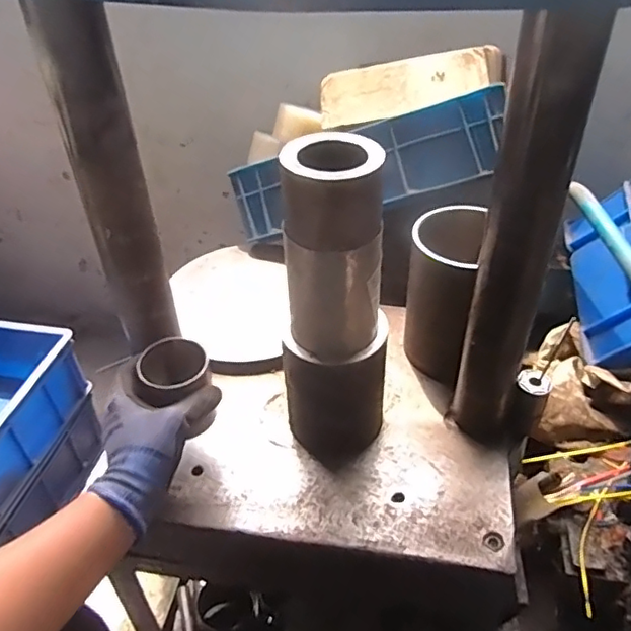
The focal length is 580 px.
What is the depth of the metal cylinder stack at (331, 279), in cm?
58.7
